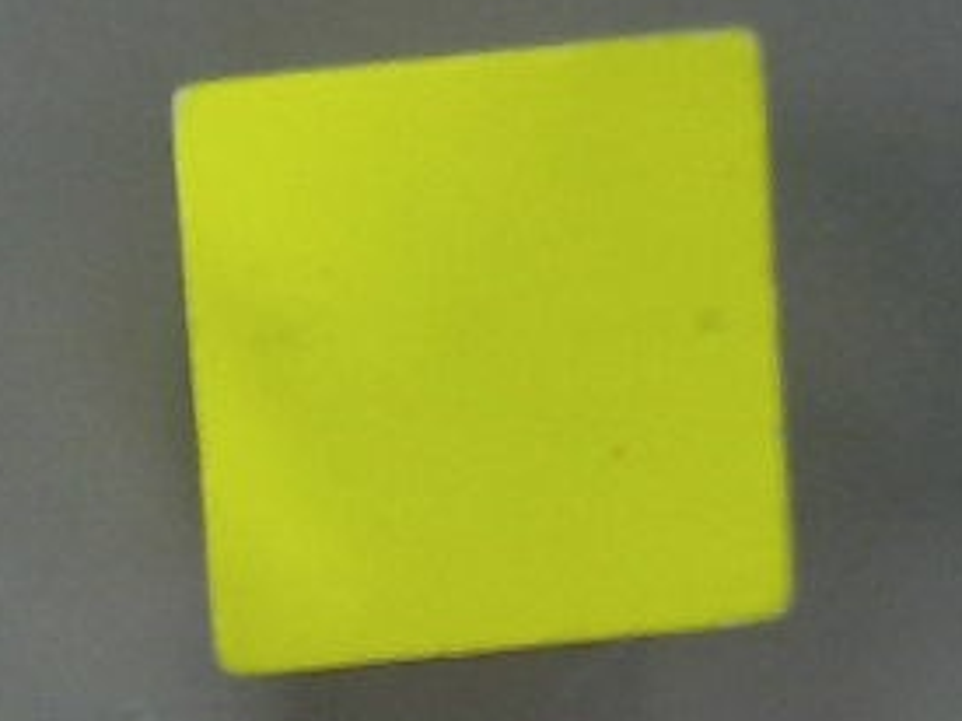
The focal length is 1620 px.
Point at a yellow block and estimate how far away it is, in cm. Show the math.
Location: (487, 309)
Endpoints: (461, 57), (514, 646)
Apparent size = √((514 - 461)² + (646 - 57)²) = 591 px
Real size ≈ 5.0 cm
Distance = focal length × real size / apparent size = 1620 × 5.0 / 591 = 13.7 cm
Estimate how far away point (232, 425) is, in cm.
13.6
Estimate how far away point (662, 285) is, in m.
0.137
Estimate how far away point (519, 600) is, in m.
0.137
